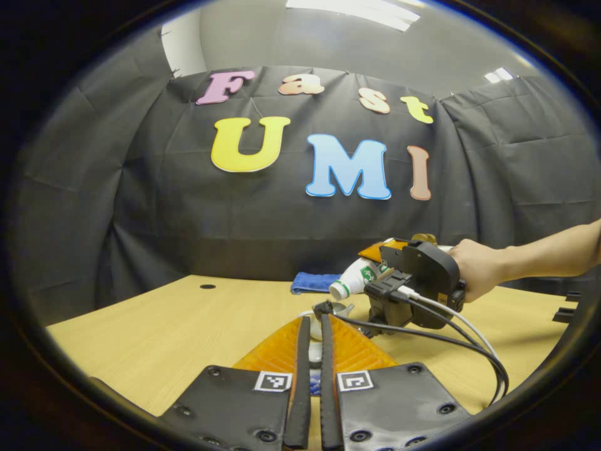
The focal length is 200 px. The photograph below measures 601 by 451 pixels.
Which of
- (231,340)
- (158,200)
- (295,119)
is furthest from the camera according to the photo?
(295,119)

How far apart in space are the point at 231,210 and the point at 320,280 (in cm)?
47.4

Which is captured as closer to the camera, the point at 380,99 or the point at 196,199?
the point at 196,199

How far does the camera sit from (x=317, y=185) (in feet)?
2.650

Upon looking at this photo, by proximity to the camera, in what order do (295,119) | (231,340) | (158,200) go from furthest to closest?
1. (295,119)
2. (158,200)
3. (231,340)

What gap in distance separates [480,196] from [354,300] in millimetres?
936

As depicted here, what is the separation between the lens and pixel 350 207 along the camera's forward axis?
80.8 centimetres

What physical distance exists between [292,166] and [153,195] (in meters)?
0.671

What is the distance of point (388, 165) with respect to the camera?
839 millimetres

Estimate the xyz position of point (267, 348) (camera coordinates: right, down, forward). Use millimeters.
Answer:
(-20, 77, 90)

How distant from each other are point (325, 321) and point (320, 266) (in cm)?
70.1

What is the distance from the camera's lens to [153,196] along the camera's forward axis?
0.741 m

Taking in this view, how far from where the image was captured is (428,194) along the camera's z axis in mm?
841

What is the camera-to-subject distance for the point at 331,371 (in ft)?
0.217

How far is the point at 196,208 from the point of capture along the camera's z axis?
0.770 metres

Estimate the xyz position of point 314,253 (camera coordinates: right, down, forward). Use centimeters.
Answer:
(5.7, 12.9, 80.3)

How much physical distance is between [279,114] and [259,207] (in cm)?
52.9

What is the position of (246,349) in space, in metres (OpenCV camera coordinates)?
(-0.098, 0.242, 0.274)

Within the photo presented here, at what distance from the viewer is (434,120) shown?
89.0 centimetres

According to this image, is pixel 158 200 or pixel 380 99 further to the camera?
pixel 380 99

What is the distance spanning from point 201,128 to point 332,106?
66.6 cm

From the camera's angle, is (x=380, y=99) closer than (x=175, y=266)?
No

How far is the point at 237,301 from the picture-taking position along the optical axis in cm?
52.5
